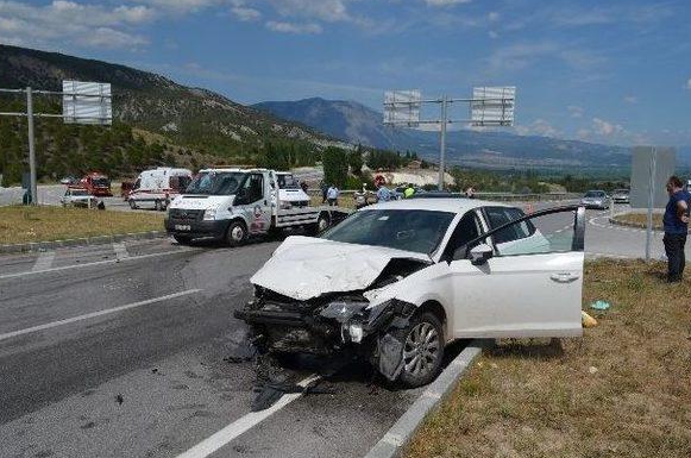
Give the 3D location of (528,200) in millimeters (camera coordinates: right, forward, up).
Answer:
(17370, 60314, 2713)

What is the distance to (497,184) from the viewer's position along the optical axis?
64487mm

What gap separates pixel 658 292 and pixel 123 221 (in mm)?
16788

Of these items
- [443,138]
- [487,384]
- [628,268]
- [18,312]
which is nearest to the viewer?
[487,384]

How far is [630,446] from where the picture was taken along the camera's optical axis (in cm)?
424

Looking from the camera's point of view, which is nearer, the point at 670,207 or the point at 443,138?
the point at 670,207

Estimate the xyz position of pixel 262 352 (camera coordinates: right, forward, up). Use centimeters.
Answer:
(-75, 568, -111)

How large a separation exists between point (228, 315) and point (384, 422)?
3.91 metres

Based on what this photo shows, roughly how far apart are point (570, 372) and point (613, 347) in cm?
114

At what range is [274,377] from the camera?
572 centimetres

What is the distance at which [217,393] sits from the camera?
5388 millimetres

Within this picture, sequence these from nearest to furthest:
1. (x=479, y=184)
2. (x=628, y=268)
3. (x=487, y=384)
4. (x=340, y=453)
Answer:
(x=340, y=453) → (x=487, y=384) → (x=628, y=268) → (x=479, y=184)

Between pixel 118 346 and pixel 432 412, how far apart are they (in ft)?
12.2

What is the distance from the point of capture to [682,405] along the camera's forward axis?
502 centimetres

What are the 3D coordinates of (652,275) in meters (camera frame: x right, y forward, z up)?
(5.45, 11.34, -0.82)

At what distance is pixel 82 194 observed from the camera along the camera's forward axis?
1512 inches

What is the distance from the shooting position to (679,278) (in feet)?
35.0

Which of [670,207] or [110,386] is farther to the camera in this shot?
[670,207]

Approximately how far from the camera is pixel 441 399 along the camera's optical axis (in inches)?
191

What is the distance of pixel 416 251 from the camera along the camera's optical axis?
238 inches

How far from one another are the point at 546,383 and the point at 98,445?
358 centimetres

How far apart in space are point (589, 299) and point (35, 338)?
7.24 meters

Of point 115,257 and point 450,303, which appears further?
point 115,257
